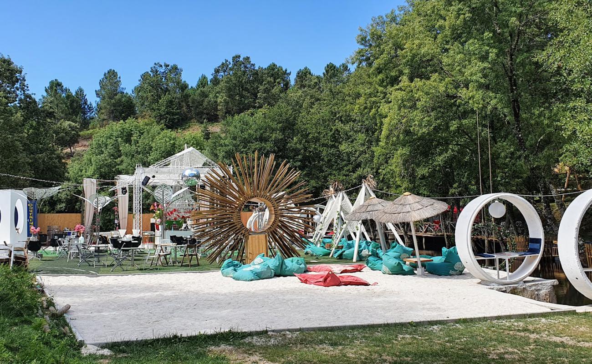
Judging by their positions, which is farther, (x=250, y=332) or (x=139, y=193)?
(x=139, y=193)

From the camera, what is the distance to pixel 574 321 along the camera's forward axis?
22.2ft

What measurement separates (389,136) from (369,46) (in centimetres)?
922

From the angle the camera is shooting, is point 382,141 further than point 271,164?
Yes

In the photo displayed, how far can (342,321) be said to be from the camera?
672 centimetres

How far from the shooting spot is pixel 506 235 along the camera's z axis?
59.3ft

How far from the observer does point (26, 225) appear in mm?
14781

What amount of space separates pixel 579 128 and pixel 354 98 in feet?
57.5

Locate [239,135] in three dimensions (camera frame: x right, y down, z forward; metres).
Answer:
(-3.84, -3.16, 32.22)

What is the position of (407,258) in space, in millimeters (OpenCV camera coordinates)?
(3088, 2115, 13180)

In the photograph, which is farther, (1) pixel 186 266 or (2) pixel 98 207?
(2) pixel 98 207

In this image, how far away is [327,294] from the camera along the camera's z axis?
9.21 m

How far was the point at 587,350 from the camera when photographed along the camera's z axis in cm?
529

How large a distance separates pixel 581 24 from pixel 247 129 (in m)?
22.5

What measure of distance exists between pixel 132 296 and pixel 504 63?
14.7 m

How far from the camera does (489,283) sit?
33.4ft

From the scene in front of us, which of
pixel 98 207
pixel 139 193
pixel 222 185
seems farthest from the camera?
pixel 139 193

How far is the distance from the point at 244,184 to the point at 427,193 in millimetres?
10960

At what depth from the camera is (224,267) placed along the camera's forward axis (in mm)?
11930

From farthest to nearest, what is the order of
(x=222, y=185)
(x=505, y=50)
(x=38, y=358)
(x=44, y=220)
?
(x=44, y=220)
(x=505, y=50)
(x=222, y=185)
(x=38, y=358)

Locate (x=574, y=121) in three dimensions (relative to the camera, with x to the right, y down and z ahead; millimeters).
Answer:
(8089, -1750, 13781)

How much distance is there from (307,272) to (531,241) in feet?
17.5

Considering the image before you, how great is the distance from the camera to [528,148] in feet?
57.1
